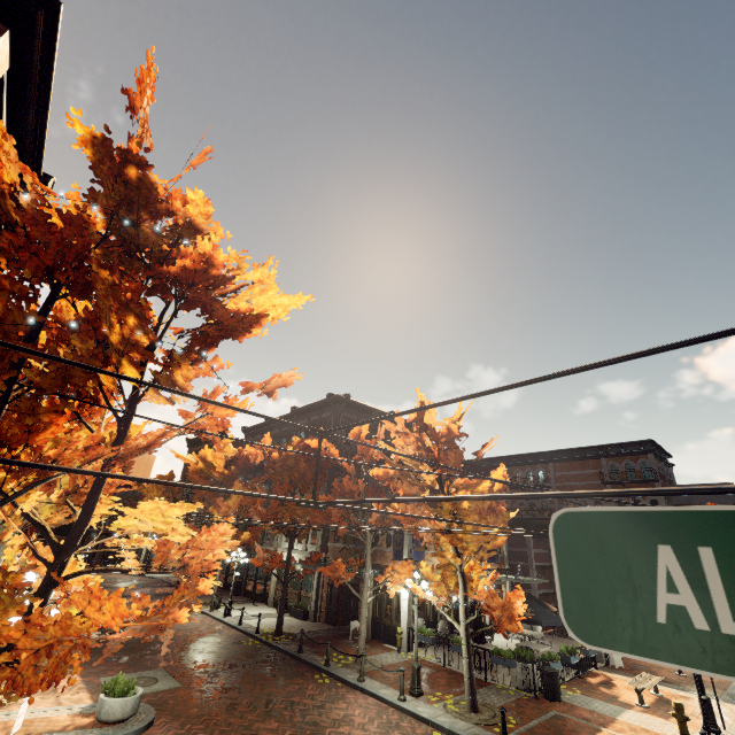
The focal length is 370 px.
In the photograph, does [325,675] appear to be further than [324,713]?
Yes

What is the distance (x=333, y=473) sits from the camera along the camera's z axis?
2547 centimetres

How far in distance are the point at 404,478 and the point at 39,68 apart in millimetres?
14624

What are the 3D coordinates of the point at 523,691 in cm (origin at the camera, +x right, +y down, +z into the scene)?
(571, 1190, 1348)

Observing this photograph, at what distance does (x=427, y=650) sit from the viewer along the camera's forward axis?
58.4ft

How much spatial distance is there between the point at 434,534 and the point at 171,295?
11.0 m

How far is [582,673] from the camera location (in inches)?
619

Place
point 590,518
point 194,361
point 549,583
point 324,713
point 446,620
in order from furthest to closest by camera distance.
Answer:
point 549,583 → point 446,620 → point 324,713 → point 194,361 → point 590,518

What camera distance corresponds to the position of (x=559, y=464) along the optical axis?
30.7m

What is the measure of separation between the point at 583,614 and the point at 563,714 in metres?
15.6

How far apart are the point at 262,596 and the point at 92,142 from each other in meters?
29.9

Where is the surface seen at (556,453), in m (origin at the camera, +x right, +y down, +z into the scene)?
(16.04, 7.26, 31.20)

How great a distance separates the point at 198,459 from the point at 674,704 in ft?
84.0

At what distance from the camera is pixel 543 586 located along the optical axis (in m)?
25.6

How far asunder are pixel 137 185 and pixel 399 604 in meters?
29.3

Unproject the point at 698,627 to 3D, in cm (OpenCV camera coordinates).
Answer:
(105, 82, 116)

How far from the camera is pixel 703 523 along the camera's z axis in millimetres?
1229

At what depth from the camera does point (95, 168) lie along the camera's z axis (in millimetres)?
5441

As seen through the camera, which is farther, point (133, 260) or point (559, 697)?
point (559, 697)

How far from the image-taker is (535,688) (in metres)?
13.1

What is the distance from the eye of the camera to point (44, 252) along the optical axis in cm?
467

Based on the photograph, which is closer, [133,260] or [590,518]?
[590,518]

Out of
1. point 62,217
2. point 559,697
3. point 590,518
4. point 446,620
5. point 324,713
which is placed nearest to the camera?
point 590,518
